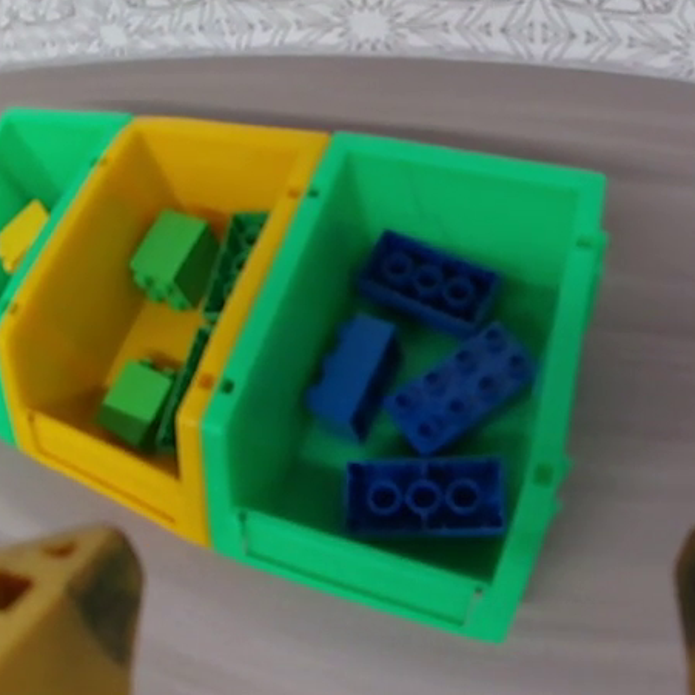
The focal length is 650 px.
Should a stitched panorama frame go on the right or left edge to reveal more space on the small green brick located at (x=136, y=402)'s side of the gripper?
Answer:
left
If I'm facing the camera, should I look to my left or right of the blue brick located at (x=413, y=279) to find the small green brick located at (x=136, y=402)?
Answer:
right
